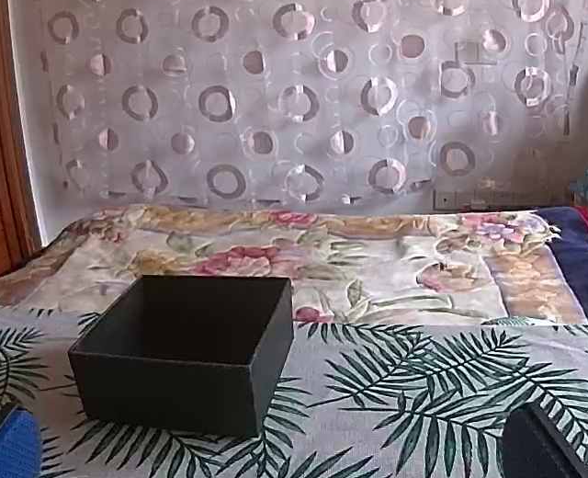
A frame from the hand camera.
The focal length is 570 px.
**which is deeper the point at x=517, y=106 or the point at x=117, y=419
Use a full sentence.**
Comparing the point at x=517, y=106 with the point at x=117, y=419, the object at greater depth is the point at x=517, y=106.

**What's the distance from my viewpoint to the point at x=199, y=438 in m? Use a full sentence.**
The z-distance from the camera to the point at x=199, y=438 is 0.35 m.

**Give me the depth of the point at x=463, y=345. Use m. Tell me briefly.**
The camera depth at the point at x=463, y=345 is 0.43 m.

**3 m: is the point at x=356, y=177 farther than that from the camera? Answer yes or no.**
no

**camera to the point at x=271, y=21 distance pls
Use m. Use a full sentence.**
The point at x=271, y=21 appears at a camera distance of 2.07 m.

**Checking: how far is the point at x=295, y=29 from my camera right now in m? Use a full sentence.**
Along the camera's viewing axis, the point at x=295, y=29 is 2.08 m out.

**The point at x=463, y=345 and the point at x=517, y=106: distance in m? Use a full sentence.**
The segment joining the point at x=463, y=345 and the point at x=517, y=106 has a length of 1.89 m.

